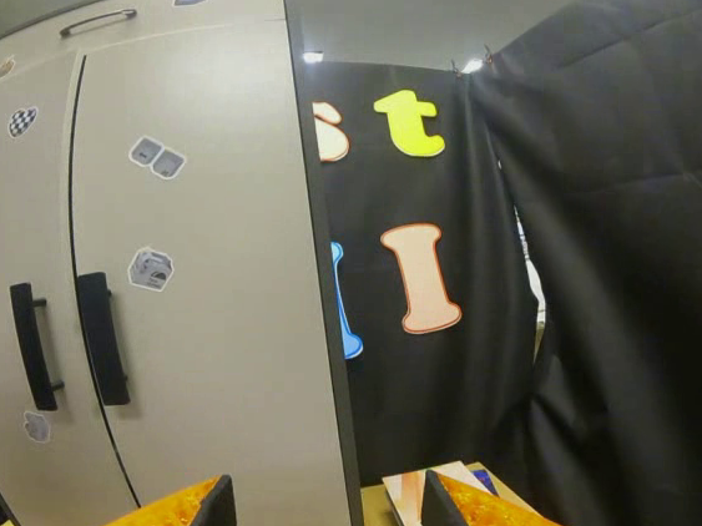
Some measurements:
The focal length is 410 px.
Where along the depth axis is the spot at (407, 306), counting from the camera? [cm] Answer in a sentence.
Relative to the camera, the spot at (407, 306) sits at a depth of 98 centimeters.

Where along the depth axis is the spot at (196, 60), counting from the camera? [cm] Answer in a sentence.
Relative to the camera, the spot at (196, 60) sits at a depth of 34 centimeters.

Where along the depth axis is the spot at (303, 66), counting from the camera? [cm] Answer in a sentence.
Relative to the camera, the spot at (303, 66) sits at a depth of 38 centimeters.

